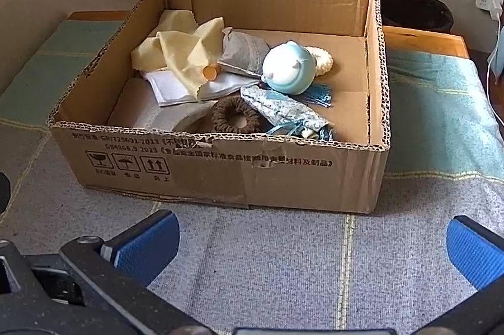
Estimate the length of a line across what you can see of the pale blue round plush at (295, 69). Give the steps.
True span ≈ 4.8 cm
Opposite edges: (264, 58), (314, 77)
Apparent span = √((314 − 264)² + (77 − 58)²) = 53 px
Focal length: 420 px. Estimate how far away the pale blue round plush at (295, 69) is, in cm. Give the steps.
Depth = focal length × true span / apparent span = 420 × 4.8 / 53 = 38.0 cm
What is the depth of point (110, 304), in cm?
6.3
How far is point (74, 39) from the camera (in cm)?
47.7
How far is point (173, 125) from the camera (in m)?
0.32
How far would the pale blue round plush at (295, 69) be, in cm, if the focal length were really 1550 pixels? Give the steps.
Depth = focal length × true span / apparent span = 1550 × 4.8 / 53 = 140.4 cm
